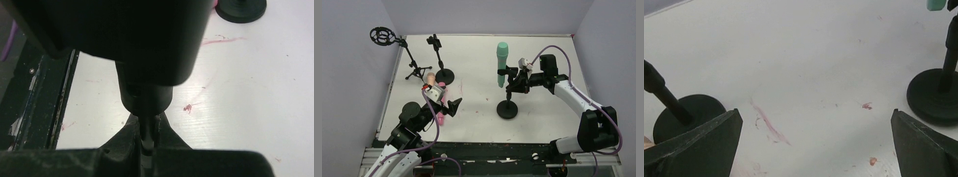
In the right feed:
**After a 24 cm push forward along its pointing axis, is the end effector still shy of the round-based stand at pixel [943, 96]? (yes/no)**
No.

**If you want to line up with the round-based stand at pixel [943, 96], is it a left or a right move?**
Right.

